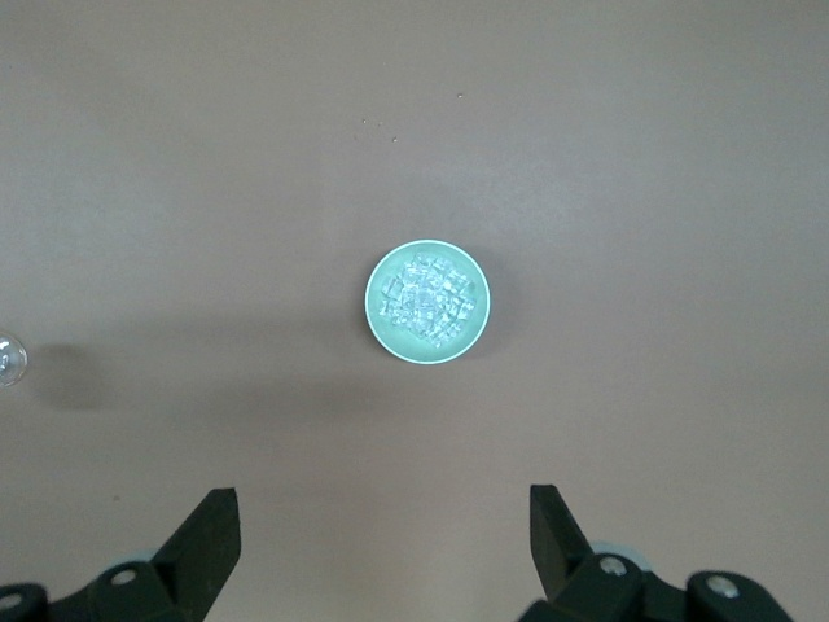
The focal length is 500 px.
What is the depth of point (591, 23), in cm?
55.3
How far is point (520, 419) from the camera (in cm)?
60.9
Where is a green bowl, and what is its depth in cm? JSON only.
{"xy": [407, 346], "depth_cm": 56.9}
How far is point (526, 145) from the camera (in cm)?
57.0
